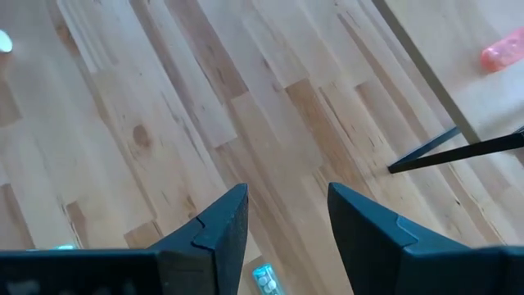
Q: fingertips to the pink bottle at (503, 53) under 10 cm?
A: No.
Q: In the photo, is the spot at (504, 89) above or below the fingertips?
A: Above.
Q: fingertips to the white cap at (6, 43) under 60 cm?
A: Yes.
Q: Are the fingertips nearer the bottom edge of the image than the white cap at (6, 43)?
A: Yes.
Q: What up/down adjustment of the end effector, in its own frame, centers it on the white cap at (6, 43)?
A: 6.2 cm up.
